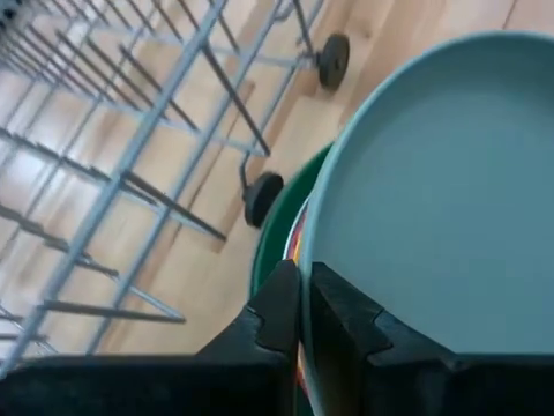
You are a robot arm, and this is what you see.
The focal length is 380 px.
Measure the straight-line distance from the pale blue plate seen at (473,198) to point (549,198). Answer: Just about 38 mm.
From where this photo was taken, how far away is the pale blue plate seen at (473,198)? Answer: Maybe 154 mm.
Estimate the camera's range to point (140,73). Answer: That's 382 mm.
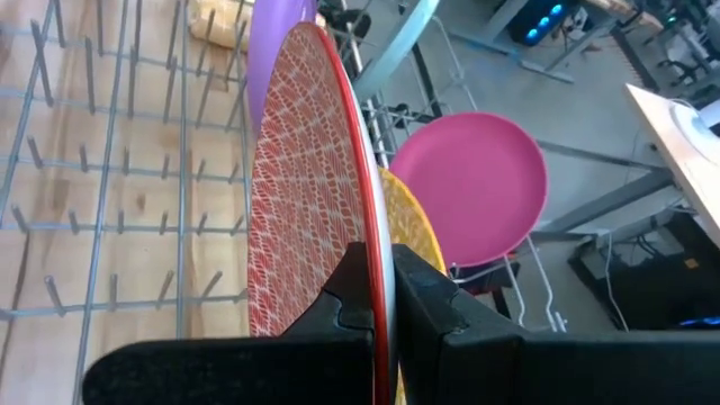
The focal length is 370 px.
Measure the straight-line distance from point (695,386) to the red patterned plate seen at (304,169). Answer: Just about 144 mm.
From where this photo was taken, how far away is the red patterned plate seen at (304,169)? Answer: Maybe 164 mm.
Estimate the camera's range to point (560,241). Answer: That's 2056 mm.
